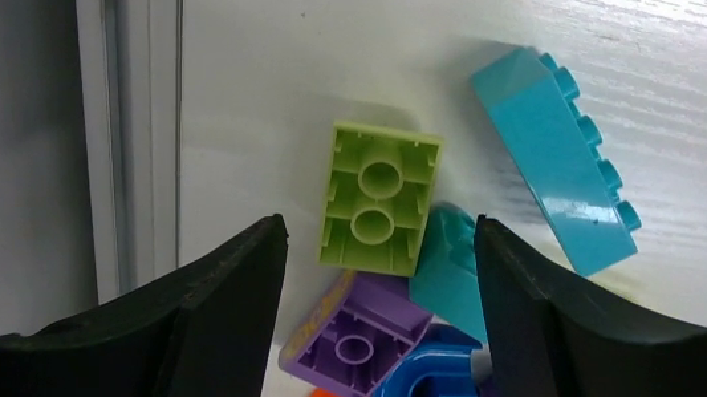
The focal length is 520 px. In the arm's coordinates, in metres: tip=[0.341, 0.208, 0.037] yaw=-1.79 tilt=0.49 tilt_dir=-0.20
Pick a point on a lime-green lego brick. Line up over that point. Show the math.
Lime-green lego brick: pixel (384, 170)
Spot straight below the gripper: (379, 218)
Error right in the picture ≈ 0.002 m
Error up in the picture ≈ 0.014 m
Picture right, in the arm's axes = (cos(yaw), sin(yaw)) = (cos(-1.79), sin(-1.79)) = (-0.217, -0.976)
Picture up, in the arm's axes = (-sin(yaw), cos(yaw)) = (0.976, -0.217)
Move = error right × picture right + error up × picture up = 0.002 × (-0.217, -0.976) + 0.014 × (0.976, -0.217) = (0.013, -0.005) m
Target = tip + move = (0.341, 0.208) + (0.013, -0.005) = (0.354, 0.203) m
Length of the move = √(0.013² + (-0.005)²) = 0.014 m
Lined up to begin with (within 0.02 m)? 0.014 < 0.02, so yes
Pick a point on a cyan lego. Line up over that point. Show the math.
Cyan lego: pixel (527, 94)
Spot straight below the gripper: (379, 218)
Error right in the picture ≈ 0.039 m
Error up in the picture ≈ 0.040 m
Picture right, in the arm's axes = (cos(yaw), sin(yaw)) = (cos(-1.79), sin(-1.79)) = (-0.217, -0.976)
Picture up, in the arm's axes = (-sin(yaw), cos(yaw)) = (0.976, -0.217)
Move = error right × picture right + error up × picture up = 0.039 × (-0.217, -0.976) + 0.040 × (0.976, -0.217) = (0.031, -0.047) m
Target = tip + move = (0.341, 0.208) + (0.031, -0.047) = (0.372, 0.161) m
Length of the move = √(0.031² + (-0.047)²) = 0.056 m
Lined up to begin with (within 0.02 m)? 0.056 ≥ 0.02, so no
